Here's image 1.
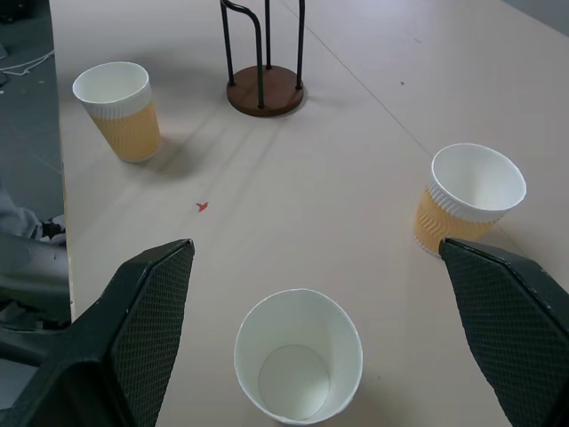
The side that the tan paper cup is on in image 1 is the left.
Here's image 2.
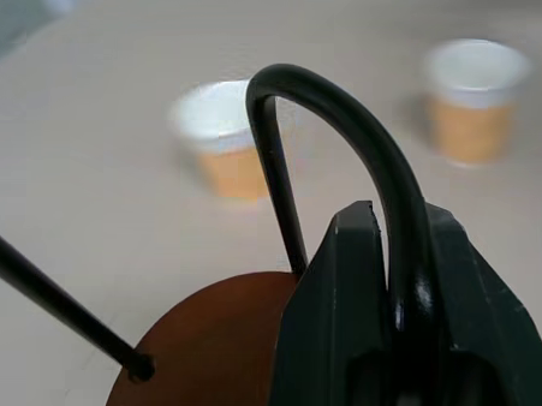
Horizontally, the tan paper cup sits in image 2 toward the right.
